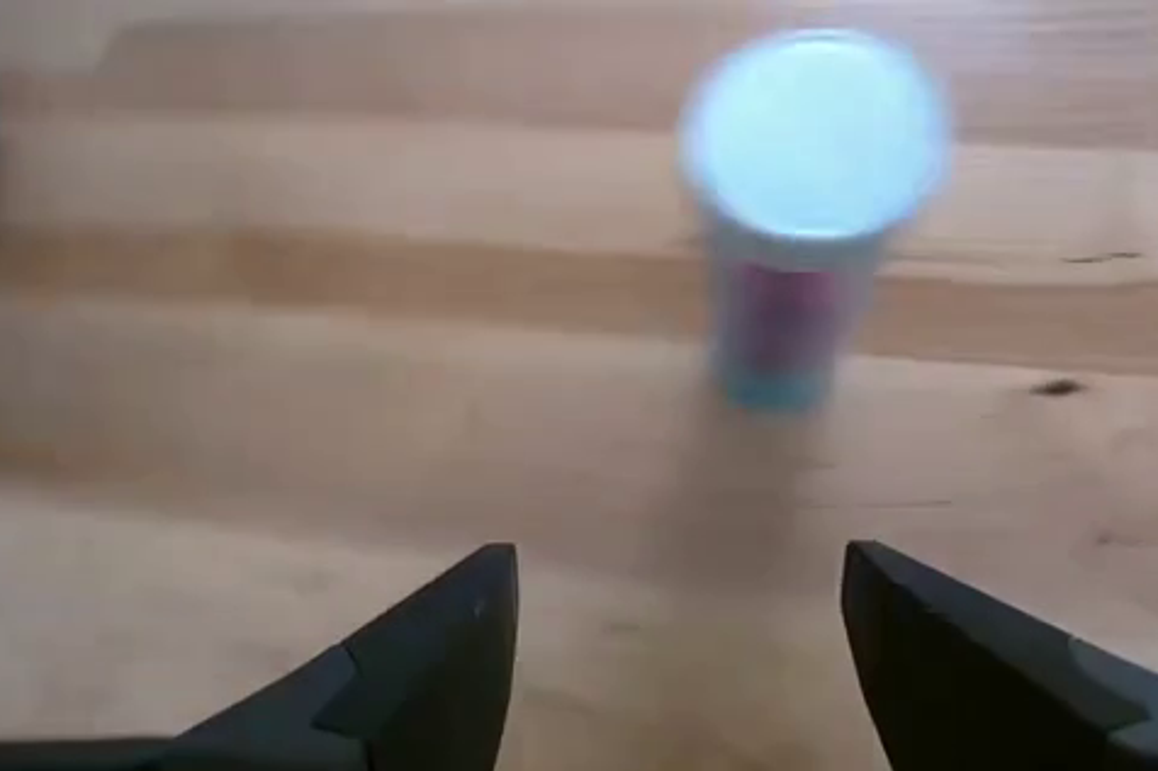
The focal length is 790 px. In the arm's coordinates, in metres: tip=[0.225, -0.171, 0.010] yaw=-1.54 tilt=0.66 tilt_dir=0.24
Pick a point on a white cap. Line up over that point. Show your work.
White cap: at (813, 117)
Spot straight below the gripper: (701, 586)
Gap right in the picture ≈ 0.015 m
Gap up in the picture ≈ 0.043 m
Picture right, in the arm's axes = (cos(yaw), sin(yaw)) = (cos(-1.54), sin(-1.54)) = (0.031, -1.000)
Picture up, in the arm's axes = (-sin(yaw), cos(yaw)) = (1.000, 0.031)
Move = gap right × picture right + gap up × picture up = 0.015 × (0.031, -1.000) + 0.043 × (1.000, 0.031) = (0.043, -0.014) m
Goal = tip + move = (0.225, -0.171) + (0.043, -0.014) = (0.268, -0.185) m
Length of the move = √(0.043² + (-0.014)²) = 0.045 m
Lined up before the move (within 0.02 m)? 0.045 ≥ 0.02, so no
